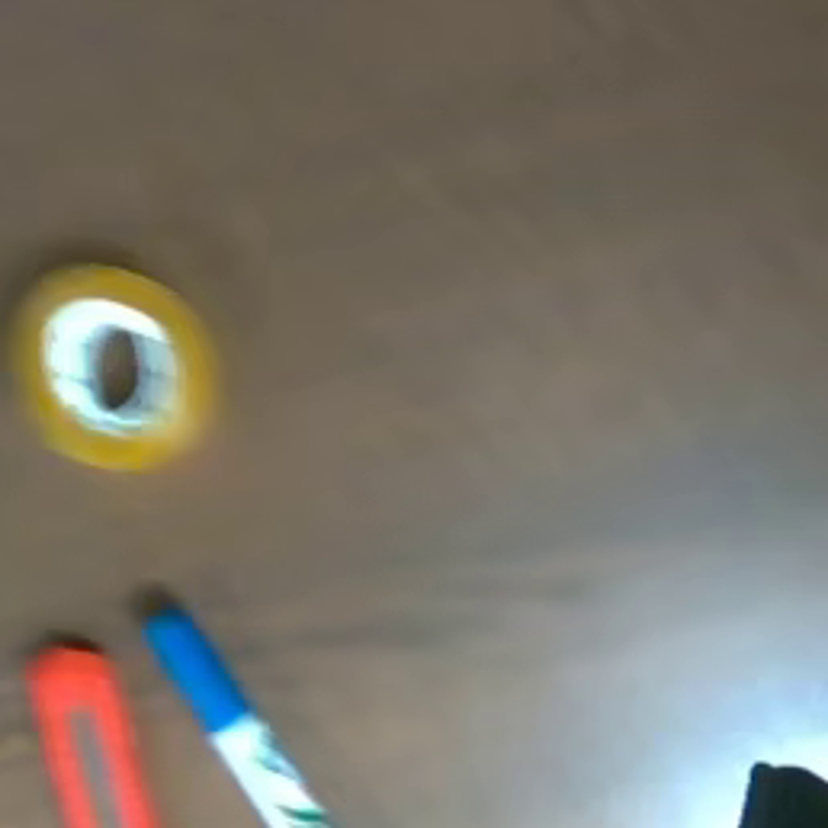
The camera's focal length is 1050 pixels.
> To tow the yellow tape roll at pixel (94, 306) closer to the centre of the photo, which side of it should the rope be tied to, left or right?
Right
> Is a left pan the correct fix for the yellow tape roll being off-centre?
Yes
